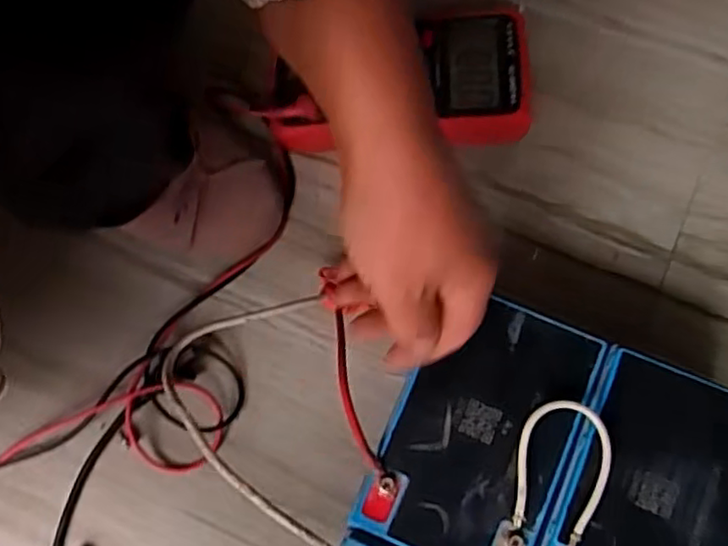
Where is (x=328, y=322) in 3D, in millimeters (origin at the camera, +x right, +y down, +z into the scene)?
(-26, 36, 477)

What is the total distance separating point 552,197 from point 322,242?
0.176m

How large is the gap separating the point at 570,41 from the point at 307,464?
38.0cm

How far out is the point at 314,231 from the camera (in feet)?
1.627

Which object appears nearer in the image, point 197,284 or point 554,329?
point 554,329

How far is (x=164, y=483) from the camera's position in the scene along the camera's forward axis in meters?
0.462

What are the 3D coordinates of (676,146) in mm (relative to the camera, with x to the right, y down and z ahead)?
(239, -96, 495)

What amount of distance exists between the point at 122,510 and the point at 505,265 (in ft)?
1.043

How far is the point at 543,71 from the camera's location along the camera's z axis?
517 mm

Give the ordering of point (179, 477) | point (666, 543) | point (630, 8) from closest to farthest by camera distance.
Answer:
1. point (666, 543)
2. point (179, 477)
3. point (630, 8)

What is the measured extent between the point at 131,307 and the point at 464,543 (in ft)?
0.950

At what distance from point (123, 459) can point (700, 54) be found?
1.727 feet

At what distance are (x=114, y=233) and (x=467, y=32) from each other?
294 mm

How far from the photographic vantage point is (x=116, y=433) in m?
0.467

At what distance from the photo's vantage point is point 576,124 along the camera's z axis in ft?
1.657

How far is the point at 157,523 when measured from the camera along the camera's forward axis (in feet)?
1.499

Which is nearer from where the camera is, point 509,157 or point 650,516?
point 650,516

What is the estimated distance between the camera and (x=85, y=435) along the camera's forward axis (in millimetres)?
470

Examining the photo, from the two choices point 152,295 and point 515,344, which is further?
point 152,295

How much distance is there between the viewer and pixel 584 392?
1.179 ft

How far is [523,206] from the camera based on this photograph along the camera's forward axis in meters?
0.489

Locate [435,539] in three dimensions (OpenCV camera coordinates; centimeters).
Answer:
(3.8, 14.3, 35.0)

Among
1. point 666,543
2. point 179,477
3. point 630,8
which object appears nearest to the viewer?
point 666,543
